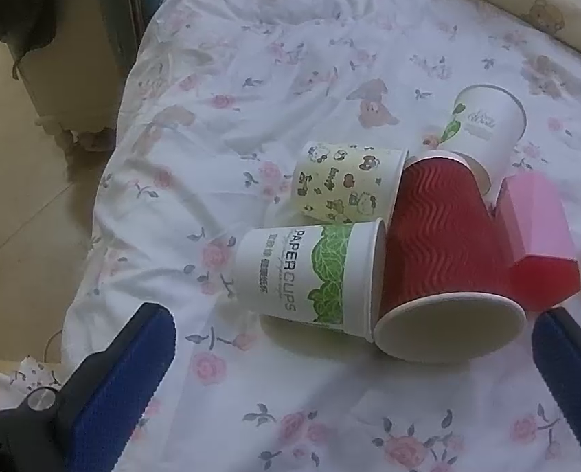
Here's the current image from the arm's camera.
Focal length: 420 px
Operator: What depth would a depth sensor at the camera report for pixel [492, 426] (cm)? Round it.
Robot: 22
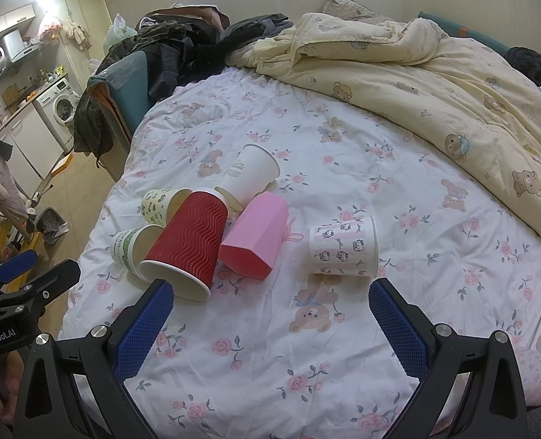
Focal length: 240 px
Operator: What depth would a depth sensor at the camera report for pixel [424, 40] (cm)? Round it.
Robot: 42
